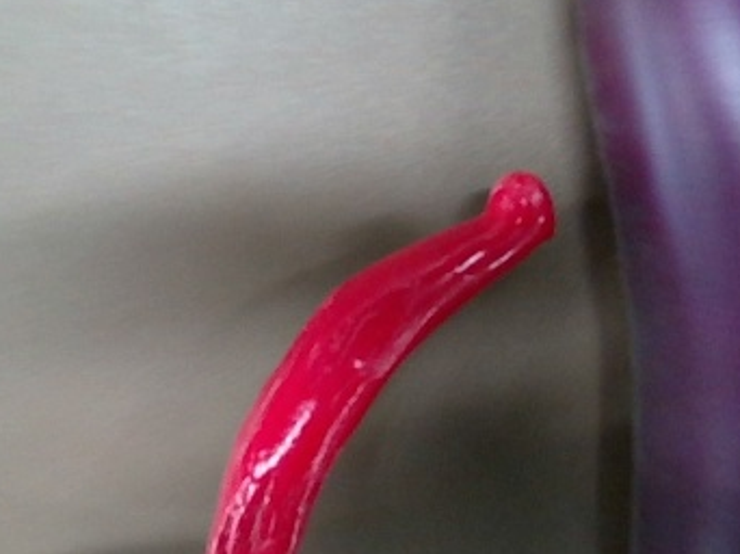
The camera is separated from the chili near <319, 446> by 129 mm.
The camera is separated from the surface at <323, 260> by 164 mm.
The camera is separated from the surface at <42, 343> by 161 mm.
The camera is separated from the surface at <213, 373> by 166 mm.
The camera is separated from the surface at <628, 35> by 136 mm.
The camera is separated from the surface at <602, 477> by 178 mm.
